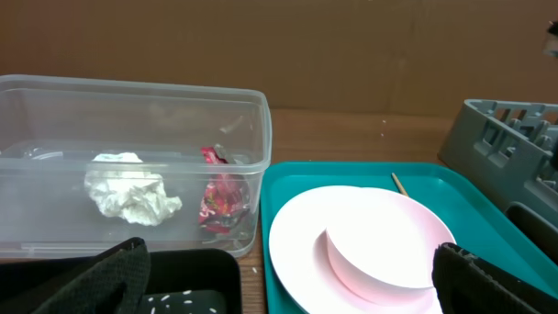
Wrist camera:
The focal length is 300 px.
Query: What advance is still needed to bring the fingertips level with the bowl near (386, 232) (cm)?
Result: 17.6
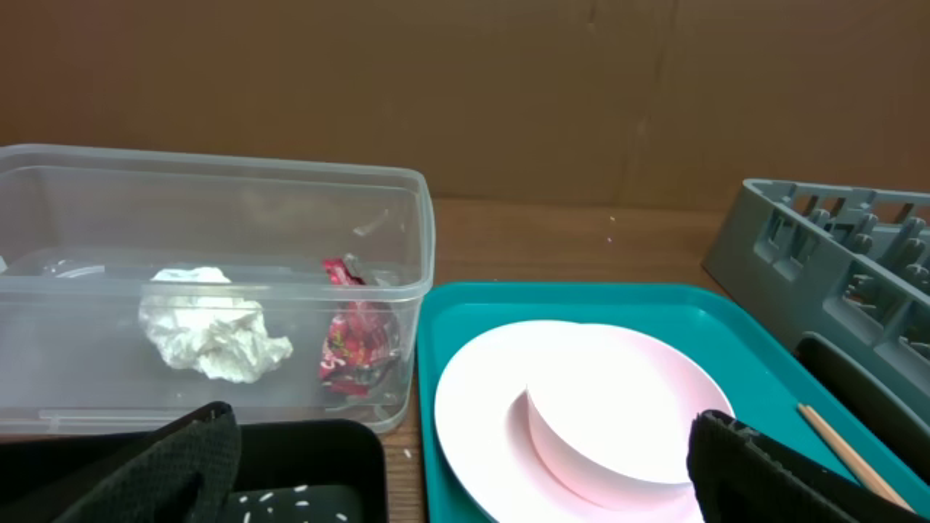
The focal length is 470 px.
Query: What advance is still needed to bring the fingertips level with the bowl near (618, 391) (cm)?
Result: 17.7
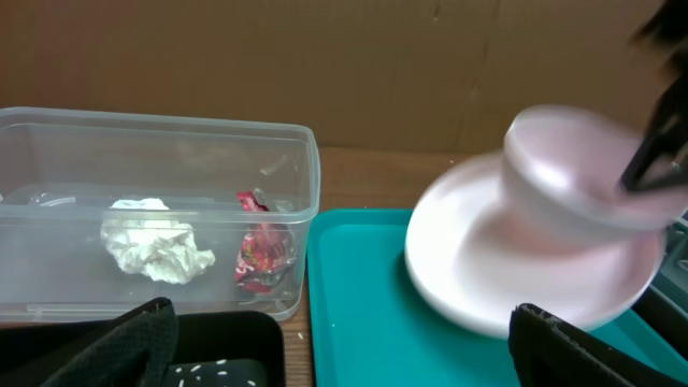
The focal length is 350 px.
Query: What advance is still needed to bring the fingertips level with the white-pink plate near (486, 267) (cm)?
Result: 18.0
